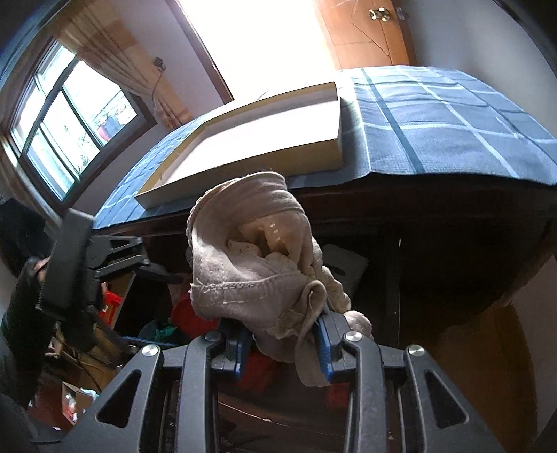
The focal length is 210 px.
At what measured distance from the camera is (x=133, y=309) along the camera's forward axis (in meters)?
0.295

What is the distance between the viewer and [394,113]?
0.215 meters

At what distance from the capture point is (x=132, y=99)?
995mm

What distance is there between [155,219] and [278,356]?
0.264 meters

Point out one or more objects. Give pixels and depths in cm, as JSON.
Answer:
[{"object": "blue checked cloth", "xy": [445, 129], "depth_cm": 16.0}, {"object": "drawer", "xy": [393, 279], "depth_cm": 18.0}, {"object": "crumpled beige underwear", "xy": [256, 275], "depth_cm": 8.8}, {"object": "flat cream box", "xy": [258, 139], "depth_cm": 29.7}]

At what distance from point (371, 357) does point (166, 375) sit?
0.077m

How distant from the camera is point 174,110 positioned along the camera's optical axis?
1100mm

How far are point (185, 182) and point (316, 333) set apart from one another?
22.2 centimetres

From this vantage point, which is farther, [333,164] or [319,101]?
[319,101]

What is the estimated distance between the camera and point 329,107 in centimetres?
29.5

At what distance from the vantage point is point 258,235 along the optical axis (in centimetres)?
10.3

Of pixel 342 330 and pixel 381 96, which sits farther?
pixel 381 96

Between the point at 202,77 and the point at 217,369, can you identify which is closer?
the point at 217,369

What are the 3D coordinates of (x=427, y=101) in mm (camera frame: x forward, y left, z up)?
(214, -219, 207)

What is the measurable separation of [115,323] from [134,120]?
61.39 inches

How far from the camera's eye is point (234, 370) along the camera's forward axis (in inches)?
2.60

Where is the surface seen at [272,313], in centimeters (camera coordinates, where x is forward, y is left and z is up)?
(8.6, 0.3, -3.0)

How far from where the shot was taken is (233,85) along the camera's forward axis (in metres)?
1.168
